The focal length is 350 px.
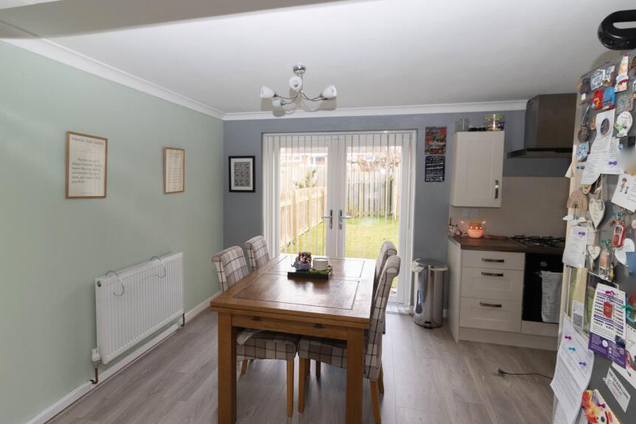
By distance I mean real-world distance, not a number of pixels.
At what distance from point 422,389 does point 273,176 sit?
2.82 m

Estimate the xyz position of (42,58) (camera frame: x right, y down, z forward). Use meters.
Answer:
(-1.67, -0.93, 2.01)

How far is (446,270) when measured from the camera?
3833 mm

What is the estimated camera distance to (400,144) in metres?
4.10

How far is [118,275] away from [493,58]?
10.1 ft

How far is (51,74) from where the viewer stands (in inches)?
81.8

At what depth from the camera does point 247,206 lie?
4421 mm

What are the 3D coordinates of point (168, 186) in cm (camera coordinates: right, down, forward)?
(-144, -25, 327)

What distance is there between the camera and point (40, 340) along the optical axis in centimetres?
208

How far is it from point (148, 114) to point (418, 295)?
10.4ft

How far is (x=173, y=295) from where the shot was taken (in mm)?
3286

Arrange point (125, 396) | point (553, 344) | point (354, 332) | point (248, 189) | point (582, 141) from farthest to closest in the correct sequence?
point (248, 189), point (553, 344), point (125, 396), point (354, 332), point (582, 141)

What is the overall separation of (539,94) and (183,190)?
355 cm

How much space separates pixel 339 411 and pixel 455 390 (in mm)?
927

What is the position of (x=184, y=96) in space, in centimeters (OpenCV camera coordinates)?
(-132, -114, 337)

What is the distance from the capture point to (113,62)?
7.90 feet

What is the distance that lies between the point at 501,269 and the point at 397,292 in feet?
3.96

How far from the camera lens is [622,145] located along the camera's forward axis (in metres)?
1.17

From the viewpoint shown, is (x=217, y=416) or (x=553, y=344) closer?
(x=217, y=416)

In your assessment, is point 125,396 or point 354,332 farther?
point 125,396

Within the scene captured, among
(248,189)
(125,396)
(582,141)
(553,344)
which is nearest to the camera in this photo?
(582,141)

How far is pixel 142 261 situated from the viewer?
2974 millimetres

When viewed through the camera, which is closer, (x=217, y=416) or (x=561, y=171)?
(x=217, y=416)
